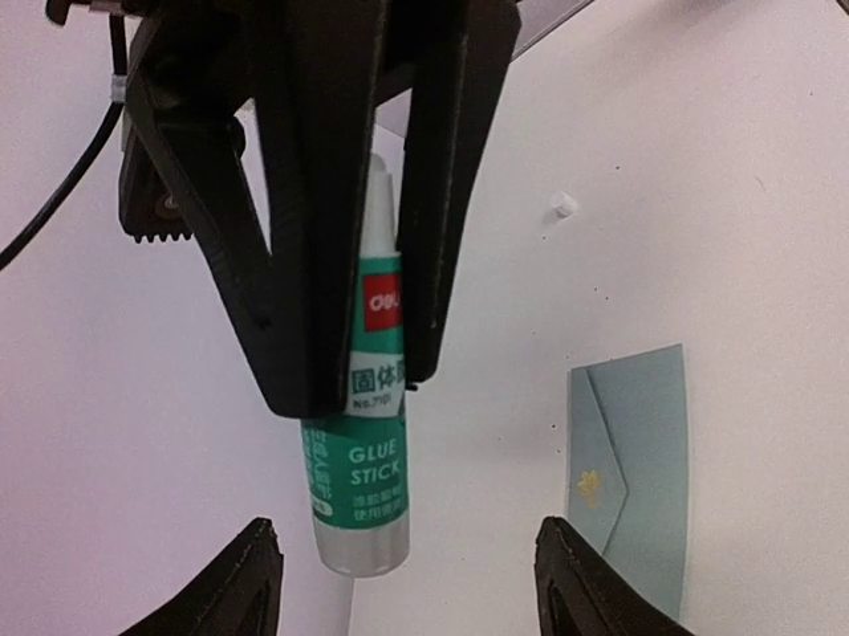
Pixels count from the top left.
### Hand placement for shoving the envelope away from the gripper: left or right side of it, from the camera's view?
Left.

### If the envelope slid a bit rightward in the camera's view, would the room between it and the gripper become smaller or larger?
Larger.

